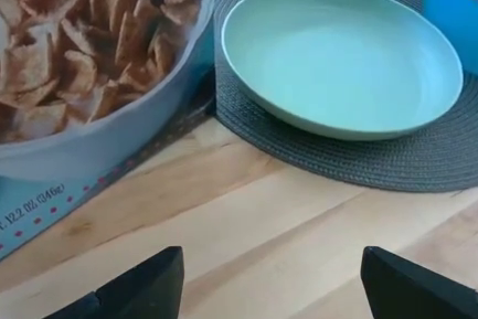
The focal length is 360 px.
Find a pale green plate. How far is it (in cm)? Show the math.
Position in the image: (342, 62)
Endpoints: (232, 68), (460, 68)
Size in pixels = 460 - 232 = 228 px
True size: about 18.6 cm
Distance from the camera = focal length * true size / size in pixels = 360 * 18.6 / 228 = 29.4 cm
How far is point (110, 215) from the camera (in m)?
0.23
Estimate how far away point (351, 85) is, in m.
0.30
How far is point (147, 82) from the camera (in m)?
0.20
